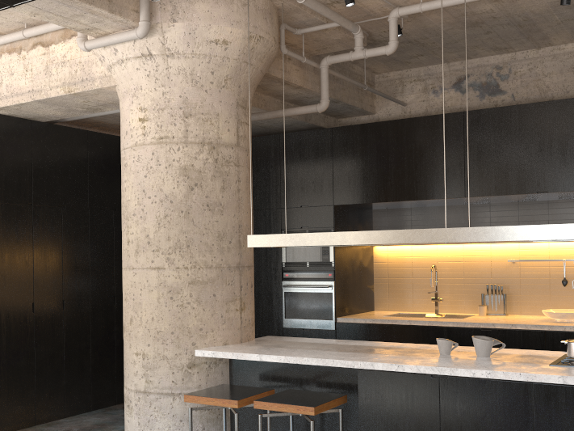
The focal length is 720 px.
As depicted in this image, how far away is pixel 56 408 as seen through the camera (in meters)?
7.18

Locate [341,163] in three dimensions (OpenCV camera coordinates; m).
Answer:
(0.58, -0.56, 7.77)

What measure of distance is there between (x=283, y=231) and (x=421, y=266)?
1.65 metres

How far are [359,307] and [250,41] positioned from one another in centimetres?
378

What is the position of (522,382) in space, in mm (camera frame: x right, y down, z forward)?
(1333, 945, 4020)

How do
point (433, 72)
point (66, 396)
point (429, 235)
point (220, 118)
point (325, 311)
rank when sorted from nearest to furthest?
point (429, 235) → point (220, 118) → point (66, 396) → point (325, 311) → point (433, 72)

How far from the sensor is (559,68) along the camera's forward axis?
7.63 m

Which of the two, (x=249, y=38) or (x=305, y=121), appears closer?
(x=249, y=38)

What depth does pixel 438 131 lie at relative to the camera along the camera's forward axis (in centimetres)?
722

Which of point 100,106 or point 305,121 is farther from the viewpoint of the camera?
point 305,121

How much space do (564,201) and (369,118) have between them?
249cm

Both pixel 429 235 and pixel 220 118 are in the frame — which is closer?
pixel 429 235

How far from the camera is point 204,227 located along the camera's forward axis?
5.45 metres

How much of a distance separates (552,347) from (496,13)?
3087 millimetres

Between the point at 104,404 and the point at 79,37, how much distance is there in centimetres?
412

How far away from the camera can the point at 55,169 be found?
734cm

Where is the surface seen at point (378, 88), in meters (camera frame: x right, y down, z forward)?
(1.10, -1.52, 8.71)

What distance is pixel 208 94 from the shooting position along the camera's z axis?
5528 millimetres

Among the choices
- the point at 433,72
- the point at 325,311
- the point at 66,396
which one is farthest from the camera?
the point at 433,72

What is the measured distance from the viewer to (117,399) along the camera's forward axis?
790 centimetres

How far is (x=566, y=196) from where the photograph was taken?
718cm

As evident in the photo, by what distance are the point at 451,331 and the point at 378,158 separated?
1.94m

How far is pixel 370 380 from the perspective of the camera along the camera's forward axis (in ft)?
14.8
